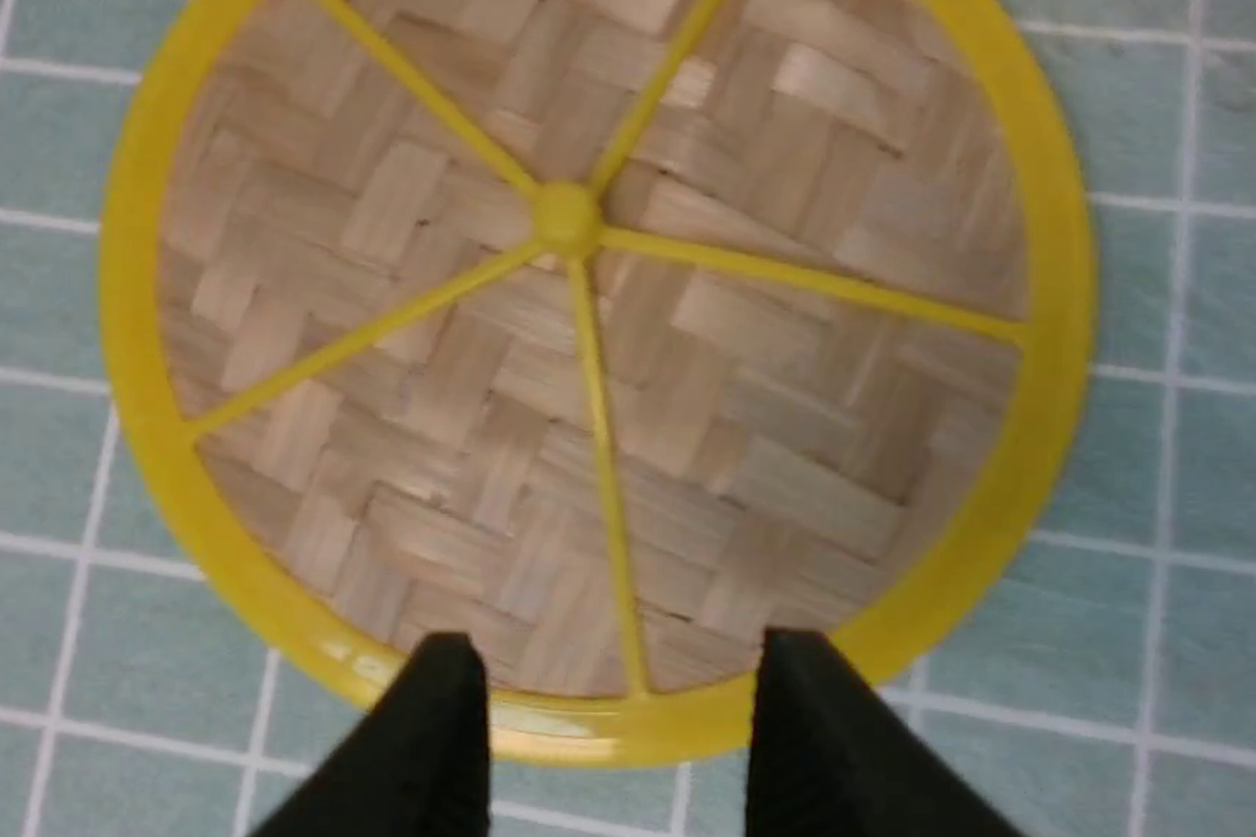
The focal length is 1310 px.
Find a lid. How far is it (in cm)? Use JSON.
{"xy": [568, 301], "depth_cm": 26.1}
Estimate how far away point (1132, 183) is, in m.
0.29
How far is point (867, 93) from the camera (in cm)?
27.3
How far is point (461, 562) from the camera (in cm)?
26.4
